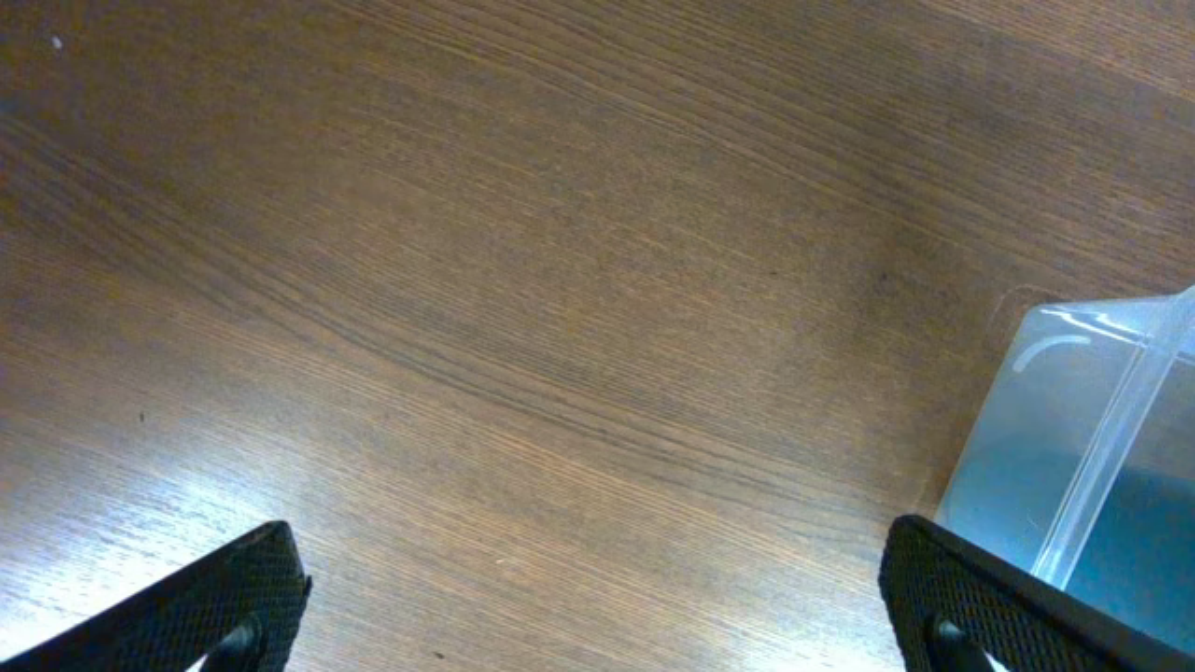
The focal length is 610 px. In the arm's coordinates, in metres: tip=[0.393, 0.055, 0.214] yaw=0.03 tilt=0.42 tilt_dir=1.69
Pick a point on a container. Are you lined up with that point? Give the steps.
Container: at (1068, 497)
Spot straight below the gripper: (612, 385)
Offset right in the image ≈ 0.162 m
Offset up in the image ≈ -0.026 m
Image right, in the arm's axes = (cos(yaw), sin(yaw)) = (cos(0.03), sin(0.03)) = (1.000, 0.030)
Image up, in the arm's axes = (-sin(yaw), cos(yaw)) = (-0.030, 1.000)
Move = offset right × image right + offset up × image up = 0.162 × (1.000, 0.030) + (-0.026) × (-0.030, 1.000) = (0.163, -0.021) m
New position = tip + move = (0.393, 0.055) + (0.163, -0.021) = (0.556, 0.034) m
Length of the move = √(0.163² + (-0.021)²) = 0.164 m
Lined up (within 0.02 m)? 0.164 ≥ 0.02, so no
